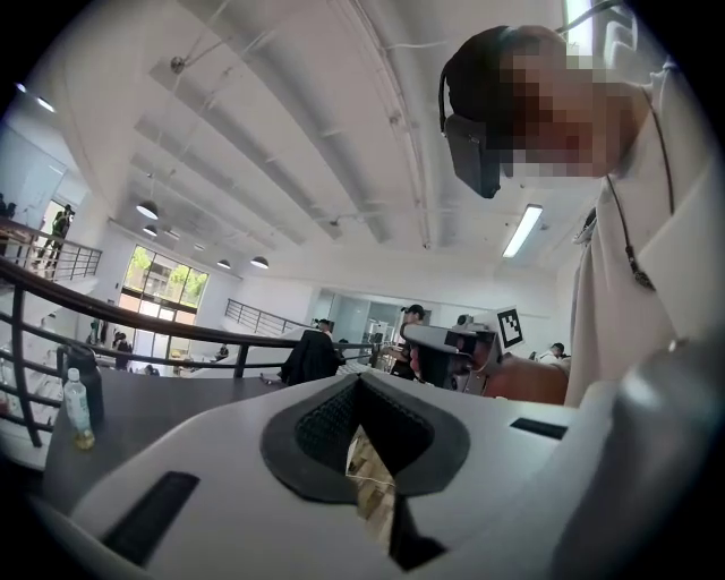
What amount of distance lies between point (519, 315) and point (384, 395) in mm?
293

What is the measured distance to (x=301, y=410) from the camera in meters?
0.07

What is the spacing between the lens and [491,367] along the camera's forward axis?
0.688ft

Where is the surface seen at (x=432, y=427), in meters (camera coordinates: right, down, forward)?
(0.028, 0.055, 0.054)

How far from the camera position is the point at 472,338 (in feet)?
0.76

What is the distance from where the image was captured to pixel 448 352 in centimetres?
23.3

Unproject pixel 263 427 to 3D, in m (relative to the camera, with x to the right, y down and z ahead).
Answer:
(-0.038, 0.054, 0.051)

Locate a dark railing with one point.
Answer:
[136,318]

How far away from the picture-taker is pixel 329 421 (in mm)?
74

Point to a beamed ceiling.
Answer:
(340, 170)

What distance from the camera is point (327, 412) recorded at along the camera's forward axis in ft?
0.24

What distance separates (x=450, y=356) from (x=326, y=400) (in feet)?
0.73

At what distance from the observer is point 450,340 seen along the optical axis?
234 mm

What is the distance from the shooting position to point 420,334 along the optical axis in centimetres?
25.1
